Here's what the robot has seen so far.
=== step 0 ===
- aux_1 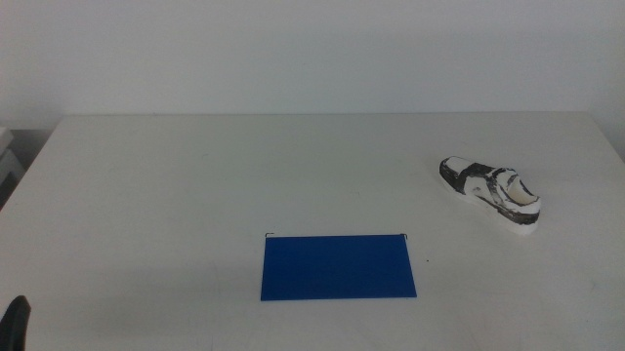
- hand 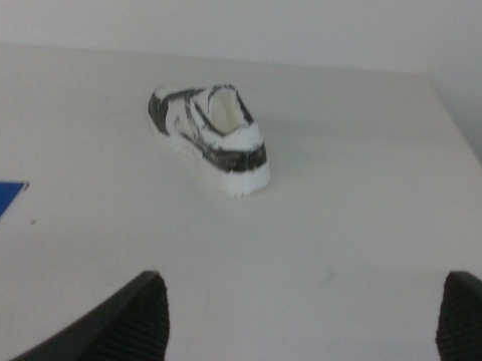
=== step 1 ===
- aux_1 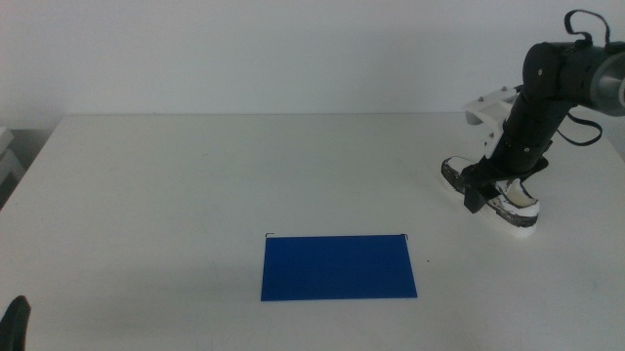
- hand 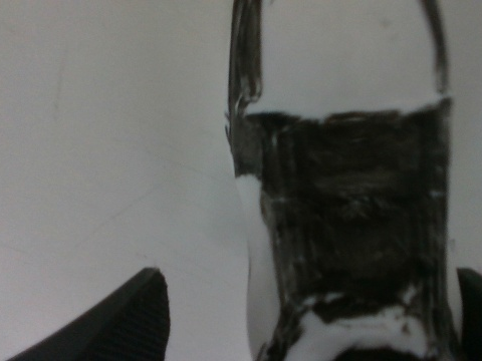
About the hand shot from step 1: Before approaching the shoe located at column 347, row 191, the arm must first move 0.2 inches right and 1.6 inches up.
